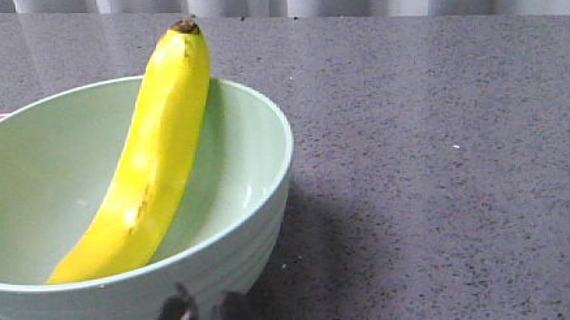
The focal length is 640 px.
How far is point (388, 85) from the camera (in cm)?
54.9
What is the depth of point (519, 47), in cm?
56.5
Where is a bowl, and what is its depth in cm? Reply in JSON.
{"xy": [4, 207], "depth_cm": 38.8}
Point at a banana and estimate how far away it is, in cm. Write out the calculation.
Location: (124, 236)
Edges: (123, 152), (187, 182)
Size in pixels = sqrt((187 - 123)^2 + (182 - 152)^2) = 71 px
Actual size ≈ 4.2 cm
Distance from the camera = focal length * actual size / size in pixels = 640 * 4.2 / 71 = 37.9 cm
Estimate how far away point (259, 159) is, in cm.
36.4
